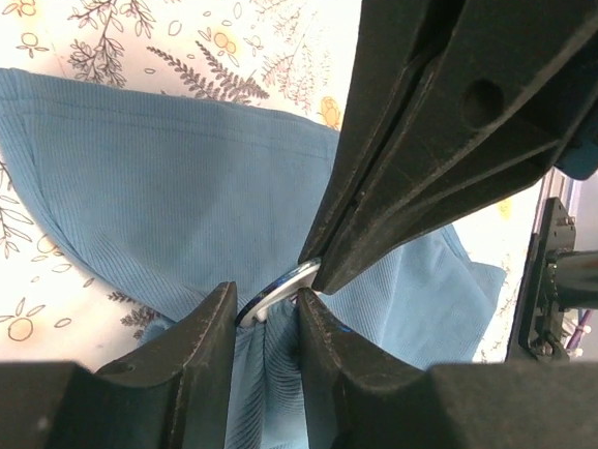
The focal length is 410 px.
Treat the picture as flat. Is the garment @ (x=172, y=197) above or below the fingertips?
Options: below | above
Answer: above
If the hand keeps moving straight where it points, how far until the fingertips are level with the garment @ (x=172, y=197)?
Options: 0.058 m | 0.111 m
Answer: 0.058 m
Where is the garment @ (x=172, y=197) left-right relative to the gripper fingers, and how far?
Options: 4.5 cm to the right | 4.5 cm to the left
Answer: 4.5 cm to the left
